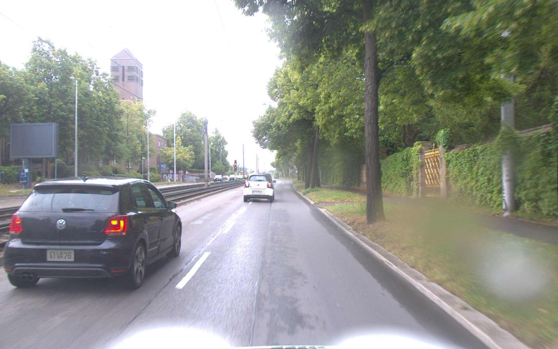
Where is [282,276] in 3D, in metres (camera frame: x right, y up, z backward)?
(-0.02, -1.52, -7.15)

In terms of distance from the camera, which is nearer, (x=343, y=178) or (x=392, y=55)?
(x=392, y=55)

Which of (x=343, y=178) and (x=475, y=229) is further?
(x=343, y=178)

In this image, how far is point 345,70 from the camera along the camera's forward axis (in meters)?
26.3

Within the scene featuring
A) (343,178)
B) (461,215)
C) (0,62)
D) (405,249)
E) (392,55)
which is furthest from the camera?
(343,178)

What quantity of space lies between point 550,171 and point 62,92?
4896cm

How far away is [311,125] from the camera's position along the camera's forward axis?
131ft

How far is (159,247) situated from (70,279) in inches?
89.8

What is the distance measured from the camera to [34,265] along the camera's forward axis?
4.87 m

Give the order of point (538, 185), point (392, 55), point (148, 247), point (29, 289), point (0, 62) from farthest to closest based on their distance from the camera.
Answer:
point (0, 62) > point (538, 185) > point (392, 55) > point (148, 247) > point (29, 289)

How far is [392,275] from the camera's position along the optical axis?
7.10m

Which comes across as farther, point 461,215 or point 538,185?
point 461,215

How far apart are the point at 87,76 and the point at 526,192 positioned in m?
55.6

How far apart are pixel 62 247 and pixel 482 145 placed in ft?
52.3

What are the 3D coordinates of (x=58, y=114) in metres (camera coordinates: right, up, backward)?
(-22.99, 5.55, -48.02)

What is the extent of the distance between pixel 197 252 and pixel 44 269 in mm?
4368

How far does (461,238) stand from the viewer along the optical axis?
8.84 m

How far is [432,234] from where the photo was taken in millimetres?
9589

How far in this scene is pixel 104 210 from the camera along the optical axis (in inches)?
209

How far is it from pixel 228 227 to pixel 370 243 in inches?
195

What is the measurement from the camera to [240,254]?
8.94 meters

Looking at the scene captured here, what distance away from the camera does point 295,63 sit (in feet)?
51.0

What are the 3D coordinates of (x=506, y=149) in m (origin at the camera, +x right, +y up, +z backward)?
(7.04, 0.67, -14.85)
